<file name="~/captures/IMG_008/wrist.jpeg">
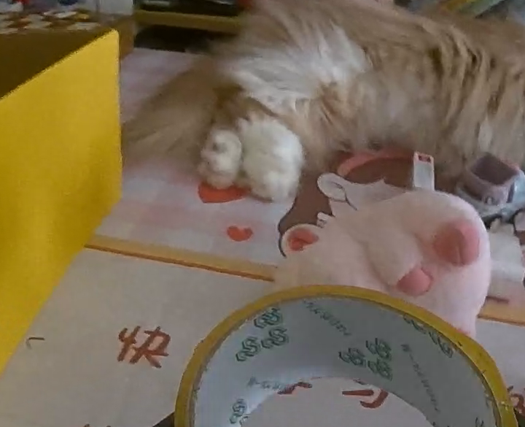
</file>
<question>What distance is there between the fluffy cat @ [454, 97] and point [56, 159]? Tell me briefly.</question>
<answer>The distance is about 29.7 centimeters.</answer>
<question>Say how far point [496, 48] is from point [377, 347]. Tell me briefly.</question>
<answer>~35.8 centimeters</answer>
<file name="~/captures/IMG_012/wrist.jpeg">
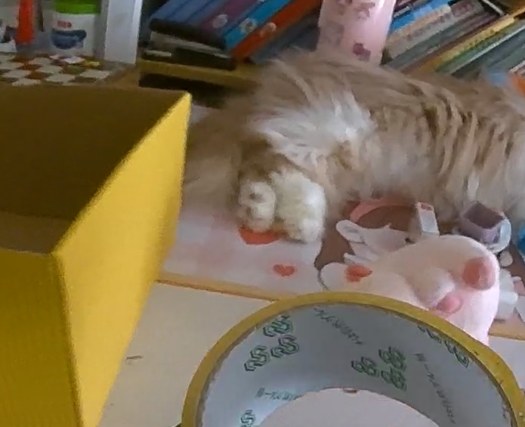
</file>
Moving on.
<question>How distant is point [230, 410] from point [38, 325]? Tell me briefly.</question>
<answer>About 11.1 centimeters, straight-line.</answer>
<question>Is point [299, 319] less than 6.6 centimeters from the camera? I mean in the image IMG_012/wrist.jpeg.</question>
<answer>No.</answer>
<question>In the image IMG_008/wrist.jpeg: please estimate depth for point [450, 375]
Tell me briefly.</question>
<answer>I'd estimate 13.0 centimeters.</answer>
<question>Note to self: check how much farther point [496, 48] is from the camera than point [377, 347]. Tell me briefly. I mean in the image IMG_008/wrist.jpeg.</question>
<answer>My estimate is 26.6 centimeters.</answer>
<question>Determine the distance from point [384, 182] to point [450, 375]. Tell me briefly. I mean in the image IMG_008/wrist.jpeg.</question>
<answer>The distance is about 28.7 centimeters.</answer>
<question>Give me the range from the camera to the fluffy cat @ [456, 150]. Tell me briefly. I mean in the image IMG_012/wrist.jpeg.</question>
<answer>Roughly 51.1 centimeters from the viewpoint.</answer>
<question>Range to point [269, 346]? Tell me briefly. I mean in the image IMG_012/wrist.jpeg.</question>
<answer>14.9 centimeters or so.</answer>
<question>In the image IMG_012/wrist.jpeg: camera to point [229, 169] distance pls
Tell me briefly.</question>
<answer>Roughly 49.7 centimeters.</answer>
